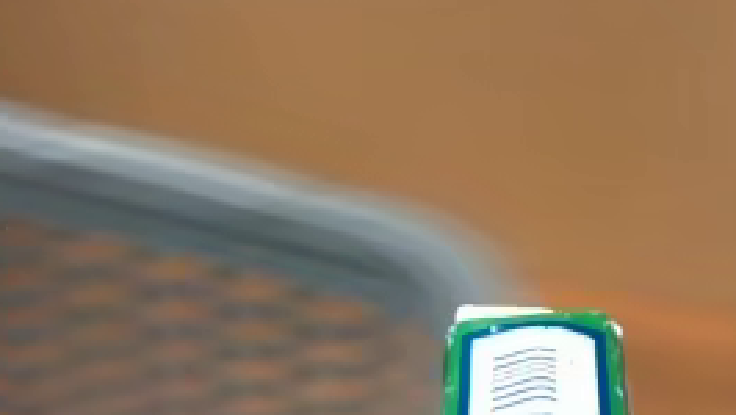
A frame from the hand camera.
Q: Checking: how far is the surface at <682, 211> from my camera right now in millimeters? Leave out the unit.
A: 661
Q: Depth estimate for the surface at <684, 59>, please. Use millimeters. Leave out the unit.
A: 584
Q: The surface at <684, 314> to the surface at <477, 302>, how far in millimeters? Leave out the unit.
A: 445
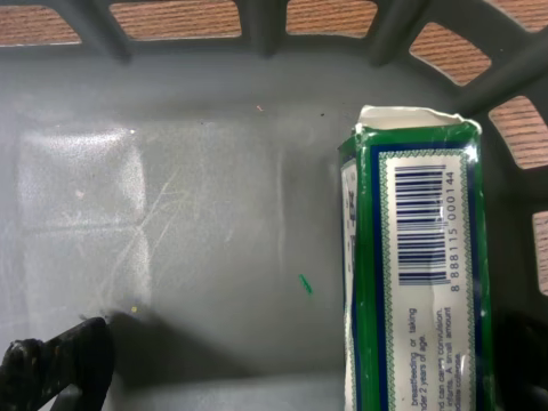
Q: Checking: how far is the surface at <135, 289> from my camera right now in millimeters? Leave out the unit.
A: 103
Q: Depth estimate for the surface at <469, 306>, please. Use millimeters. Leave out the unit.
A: 74
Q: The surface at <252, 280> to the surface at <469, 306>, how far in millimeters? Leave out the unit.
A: 54
